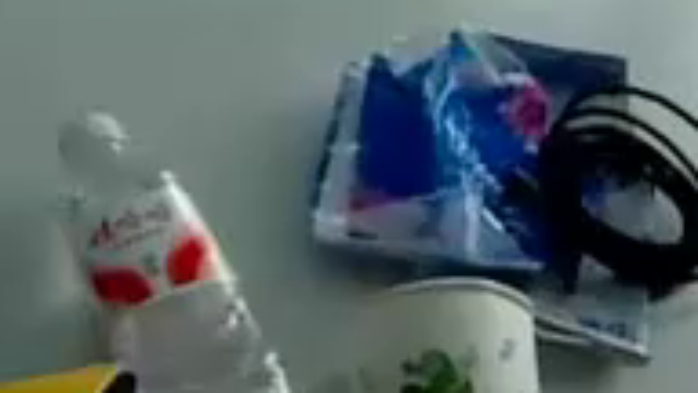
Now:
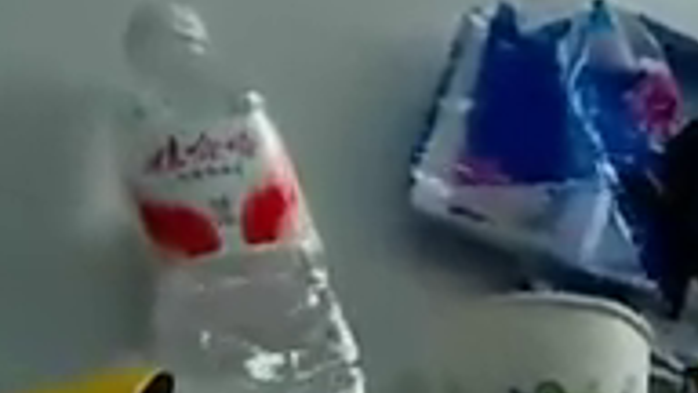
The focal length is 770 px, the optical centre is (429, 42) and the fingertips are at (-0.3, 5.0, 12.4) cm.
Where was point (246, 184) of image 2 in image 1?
[166, 242]
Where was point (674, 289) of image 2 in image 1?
[565, 266]
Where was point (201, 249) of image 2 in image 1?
[139, 298]
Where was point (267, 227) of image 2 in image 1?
[188, 271]
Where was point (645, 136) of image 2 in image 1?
[522, 141]
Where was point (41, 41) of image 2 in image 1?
out of view
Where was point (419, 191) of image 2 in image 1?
[320, 225]
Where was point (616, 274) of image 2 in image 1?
[502, 262]
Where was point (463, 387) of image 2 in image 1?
[369, 371]
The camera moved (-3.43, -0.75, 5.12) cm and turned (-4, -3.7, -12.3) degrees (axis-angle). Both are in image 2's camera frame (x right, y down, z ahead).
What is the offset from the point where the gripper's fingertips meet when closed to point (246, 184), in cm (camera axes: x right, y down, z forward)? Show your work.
Same point in image 1: (166, 242)
Lens distortion: too large to triangulate
Depth ≈ 20.7 cm
Right of the camera ≈ -5.1 cm
Down from the camera ≈ 3.9 cm
Offset = (right, down, depth) - fingertips = (-5.1, 3.9, 20.7) - (-0.3, 5.0, 12.4) = (-4.8, -1.1, 8.3) cm
Is that point where the fingertips would close? no
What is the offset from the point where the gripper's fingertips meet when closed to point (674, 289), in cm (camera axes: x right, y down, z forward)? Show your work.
Same point in image 1: (565, 266)
Lens distortion: too large to triangulate
Depth ≈ 28.2 cm
Right of the camera ≈ 9.6 cm
Down from the camera ≈ 9.7 cm
Offset = (right, down, depth) - fingertips = (9.6, 9.7, 28.2) - (-0.3, 5.0, 12.4) = (9.9, 4.7, 15.8) cm
Is that point where the fingertips would close? no
